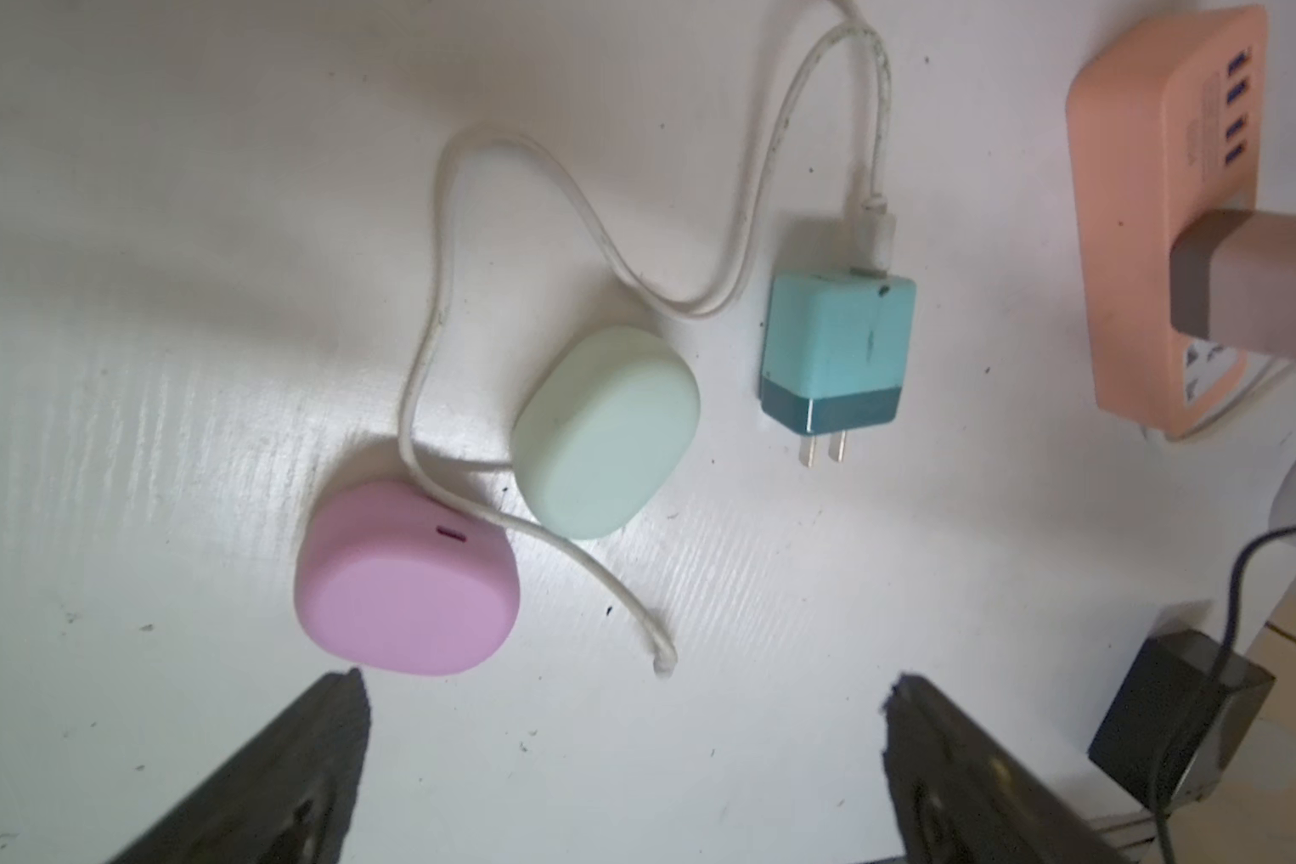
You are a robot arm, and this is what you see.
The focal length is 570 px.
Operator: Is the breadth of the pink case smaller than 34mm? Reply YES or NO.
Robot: NO
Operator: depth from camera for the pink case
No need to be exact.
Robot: 142mm
